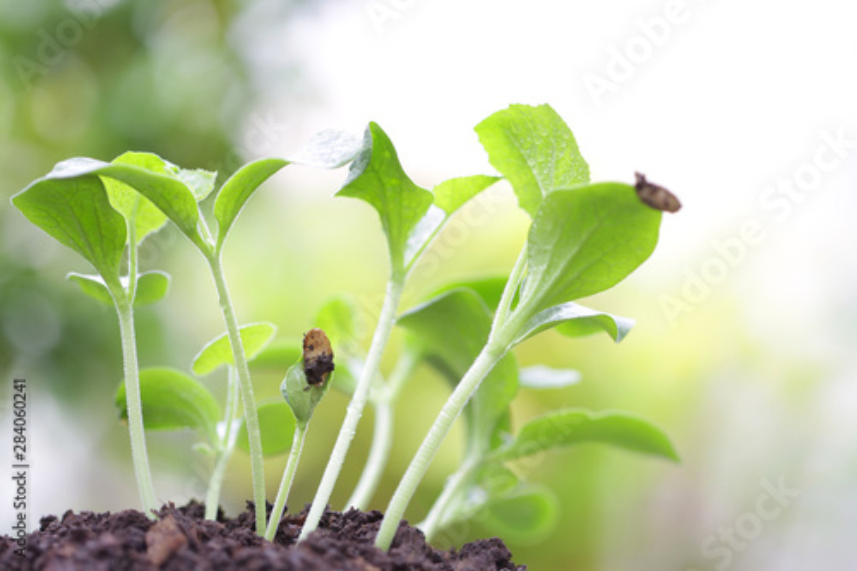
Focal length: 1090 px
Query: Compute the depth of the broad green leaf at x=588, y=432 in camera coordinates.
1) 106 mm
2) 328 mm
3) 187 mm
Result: 2) 328 mm
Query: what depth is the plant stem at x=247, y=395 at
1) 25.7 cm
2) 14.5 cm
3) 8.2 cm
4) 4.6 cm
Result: 1) 25.7 cm
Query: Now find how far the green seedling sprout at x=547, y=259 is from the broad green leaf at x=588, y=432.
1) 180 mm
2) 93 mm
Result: 2) 93 mm
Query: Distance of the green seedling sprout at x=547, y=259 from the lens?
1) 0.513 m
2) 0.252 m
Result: 2) 0.252 m
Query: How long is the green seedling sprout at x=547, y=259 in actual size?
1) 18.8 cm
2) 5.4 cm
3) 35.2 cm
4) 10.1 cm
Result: 4) 10.1 cm
